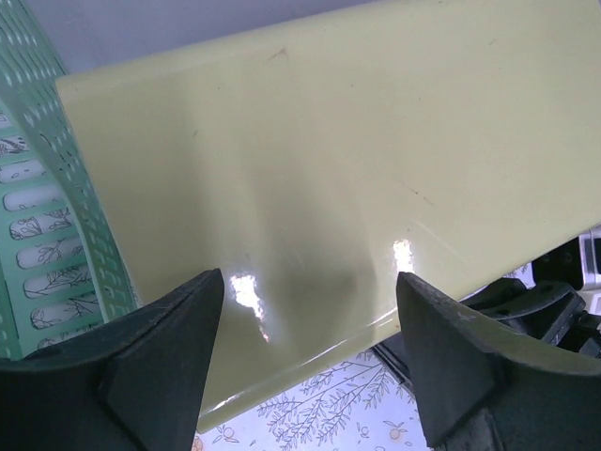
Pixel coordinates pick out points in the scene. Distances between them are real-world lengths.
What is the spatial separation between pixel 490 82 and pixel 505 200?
0.059 meters

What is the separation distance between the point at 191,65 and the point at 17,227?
246mm

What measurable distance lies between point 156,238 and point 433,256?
0.114 meters

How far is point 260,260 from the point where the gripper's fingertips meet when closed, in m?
0.021

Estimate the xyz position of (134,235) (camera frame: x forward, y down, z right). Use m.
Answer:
(0.149, 0.004, -0.060)

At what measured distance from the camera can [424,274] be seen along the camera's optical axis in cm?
17.2

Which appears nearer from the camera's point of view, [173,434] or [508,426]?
[508,426]

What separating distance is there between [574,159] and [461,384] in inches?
6.73

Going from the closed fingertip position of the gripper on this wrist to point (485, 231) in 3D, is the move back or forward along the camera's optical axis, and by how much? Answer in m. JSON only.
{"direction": "forward", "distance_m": 0.032}

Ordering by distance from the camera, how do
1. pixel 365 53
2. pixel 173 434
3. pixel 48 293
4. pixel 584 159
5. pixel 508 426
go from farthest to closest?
1. pixel 48 293
2. pixel 584 159
3. pixel 365 53
4. pixel 173 434
5. pixel 508 426

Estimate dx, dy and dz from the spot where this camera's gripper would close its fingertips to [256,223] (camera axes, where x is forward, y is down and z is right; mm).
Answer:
(11, -21, -19)

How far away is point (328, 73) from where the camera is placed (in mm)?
173

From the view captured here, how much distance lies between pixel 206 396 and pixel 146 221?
6.8 centimetres

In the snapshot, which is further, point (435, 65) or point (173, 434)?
point (435, 65)

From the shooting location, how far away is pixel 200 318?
4.80 inches

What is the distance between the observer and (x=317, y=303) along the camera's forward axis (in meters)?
0.161

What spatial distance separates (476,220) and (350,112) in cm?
7.5

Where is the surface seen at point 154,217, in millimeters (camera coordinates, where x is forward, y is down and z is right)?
(151, -3, -54)

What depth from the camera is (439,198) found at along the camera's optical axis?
0.180 m

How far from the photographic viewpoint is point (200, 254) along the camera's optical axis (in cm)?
15.4

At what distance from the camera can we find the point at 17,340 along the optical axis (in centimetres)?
29.4

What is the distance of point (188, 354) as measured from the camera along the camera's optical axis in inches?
4.34

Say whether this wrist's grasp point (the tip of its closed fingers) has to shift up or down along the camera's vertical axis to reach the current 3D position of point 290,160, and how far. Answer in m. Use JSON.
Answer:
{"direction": "up", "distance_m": 0.047}

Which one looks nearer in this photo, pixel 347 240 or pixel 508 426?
pixel 508 426

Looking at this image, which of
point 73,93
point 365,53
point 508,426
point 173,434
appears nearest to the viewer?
point 508,426

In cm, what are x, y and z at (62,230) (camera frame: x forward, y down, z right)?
(32.0, 0.4, -18.7)

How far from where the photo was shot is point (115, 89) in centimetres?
15.2
